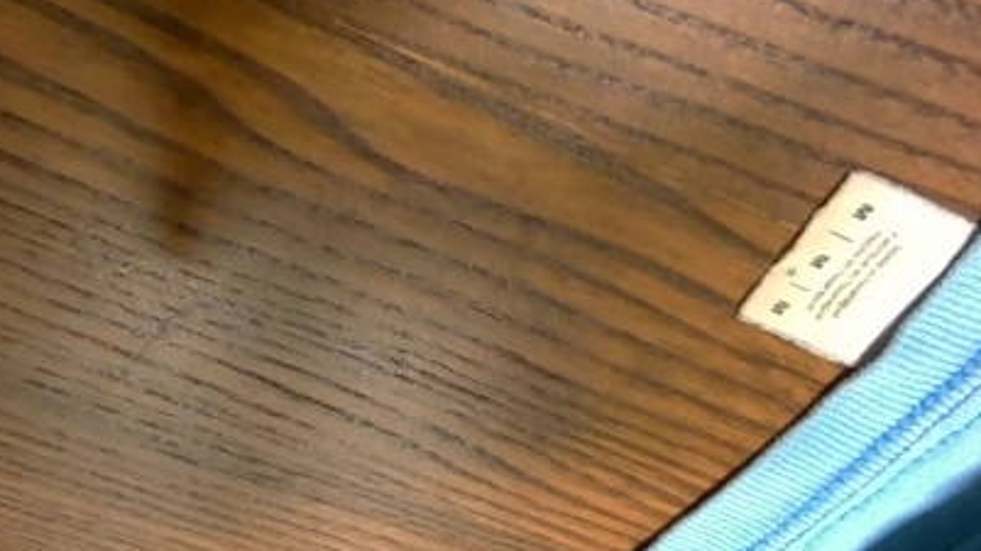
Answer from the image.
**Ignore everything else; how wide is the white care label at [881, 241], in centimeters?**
2.7cm

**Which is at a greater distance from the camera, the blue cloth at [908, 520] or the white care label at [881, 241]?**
The blue cloth

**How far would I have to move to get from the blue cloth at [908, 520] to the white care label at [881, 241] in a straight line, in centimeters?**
5.8cm

